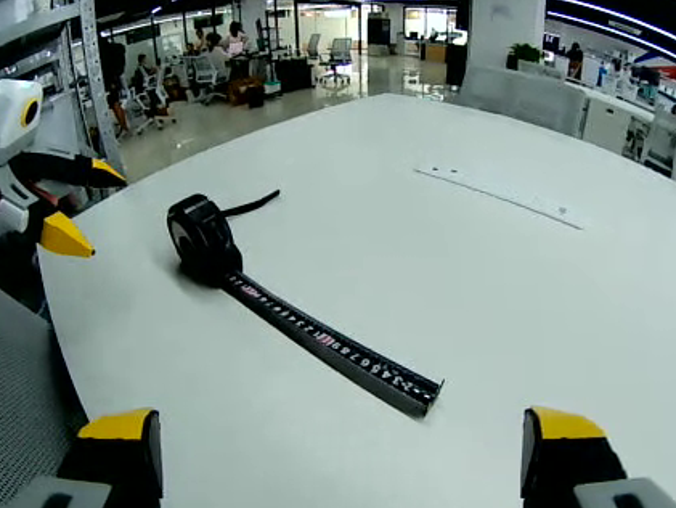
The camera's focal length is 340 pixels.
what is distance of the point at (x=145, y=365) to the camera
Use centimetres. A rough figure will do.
26 cm.
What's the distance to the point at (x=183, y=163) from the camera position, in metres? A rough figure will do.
0.66 m.
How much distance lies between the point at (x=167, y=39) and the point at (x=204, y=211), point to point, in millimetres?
6611 mm.
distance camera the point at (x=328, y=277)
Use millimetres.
354 mm.
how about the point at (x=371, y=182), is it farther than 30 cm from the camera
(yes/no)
Yes.
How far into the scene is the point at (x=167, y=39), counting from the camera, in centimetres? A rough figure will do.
474 cm.
